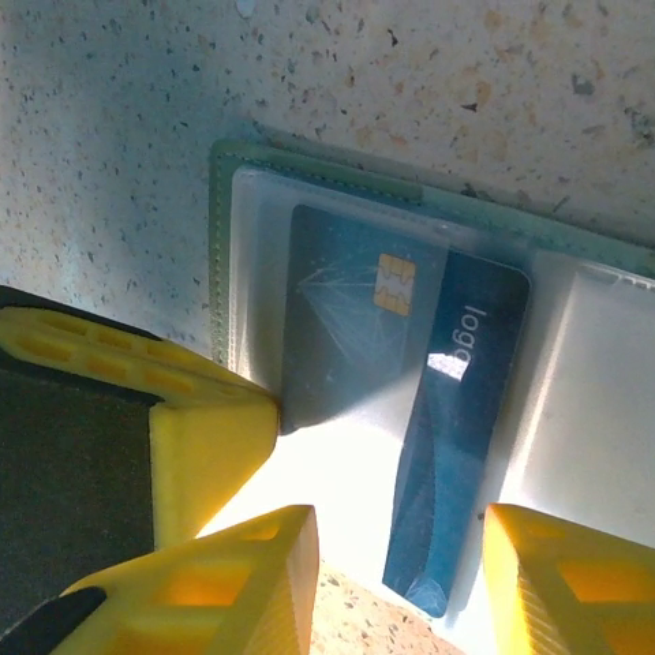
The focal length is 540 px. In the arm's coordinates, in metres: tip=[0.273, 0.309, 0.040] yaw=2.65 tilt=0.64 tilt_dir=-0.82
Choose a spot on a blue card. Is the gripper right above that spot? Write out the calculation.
Blue card: pixel (452, 411)
Where the gripper would land: (458, 479)
Offset right in the image ≈ -0.001 m
Offset up in the image ≈ 0.014 m
Image right, in the arm's axes = (cos(yaw), sin(yaw)) = (cos(2.65), sin(2.65)) = (-0.882, 0.472)
Image up, in the arm's axes = (-sin(yaw), cos(yaw)) = (-0.472, -0.882)
Move = offset right × image right + offset up × image up = -0.001 × (-0.882, 0.472) + 0.014 × (-0.472, -0.882) = (-0.006, -0.013) m
Goal = tip + move = (0.273, 0.309) + (-0.006, -0.013) = (0.267, 0.296) m
Length of the move = √((-0.006)² + (-0.013)²) = 0.014 m
Lined up (within 0.02 m)? 0.014 < 0.02, so yes
